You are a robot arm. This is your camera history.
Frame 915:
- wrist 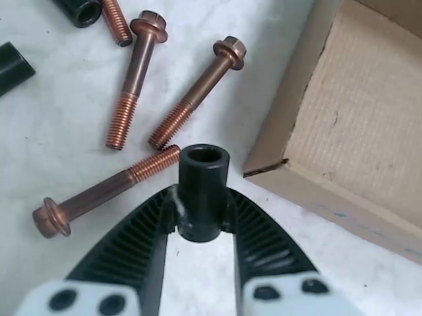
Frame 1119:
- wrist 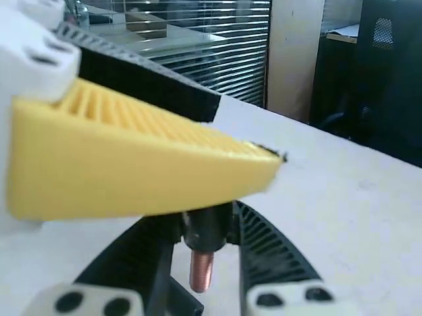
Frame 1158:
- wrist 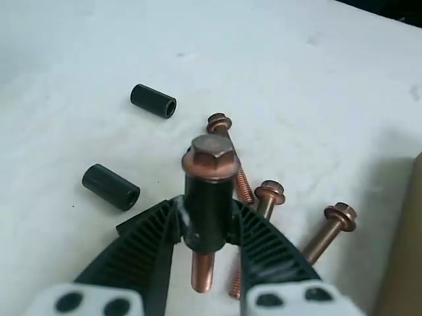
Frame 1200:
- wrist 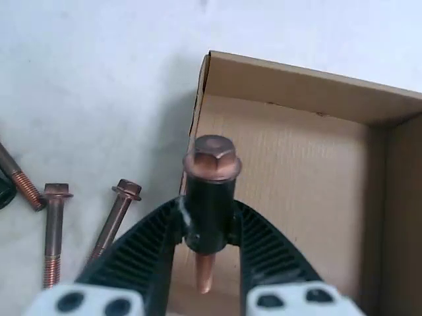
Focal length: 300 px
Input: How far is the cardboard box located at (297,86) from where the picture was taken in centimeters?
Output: 19.8
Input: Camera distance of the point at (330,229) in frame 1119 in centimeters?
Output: 29.1
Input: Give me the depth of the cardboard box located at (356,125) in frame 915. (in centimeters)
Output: 21.8
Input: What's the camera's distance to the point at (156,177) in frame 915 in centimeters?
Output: 18.1
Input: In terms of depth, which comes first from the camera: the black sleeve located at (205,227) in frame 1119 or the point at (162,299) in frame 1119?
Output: point at (162,299) in frame 1119
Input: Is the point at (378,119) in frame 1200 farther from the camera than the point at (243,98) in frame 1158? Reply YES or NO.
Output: NO.
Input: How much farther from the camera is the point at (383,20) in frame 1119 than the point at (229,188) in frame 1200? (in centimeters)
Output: 47.3
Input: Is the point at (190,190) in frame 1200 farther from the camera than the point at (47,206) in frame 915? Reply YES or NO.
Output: NO.
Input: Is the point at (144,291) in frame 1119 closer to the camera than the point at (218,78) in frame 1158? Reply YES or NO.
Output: YES.
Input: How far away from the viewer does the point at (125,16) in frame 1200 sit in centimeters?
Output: 24.0
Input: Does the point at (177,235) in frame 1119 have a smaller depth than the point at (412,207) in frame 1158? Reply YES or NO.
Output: YES.
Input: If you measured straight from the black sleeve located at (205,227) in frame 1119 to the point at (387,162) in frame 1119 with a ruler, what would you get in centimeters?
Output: 37.0
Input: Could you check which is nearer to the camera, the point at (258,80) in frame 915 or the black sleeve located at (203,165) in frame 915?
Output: black sleeve located at (203,165) in frame 915
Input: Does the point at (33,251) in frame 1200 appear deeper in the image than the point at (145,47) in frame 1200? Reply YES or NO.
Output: NO.
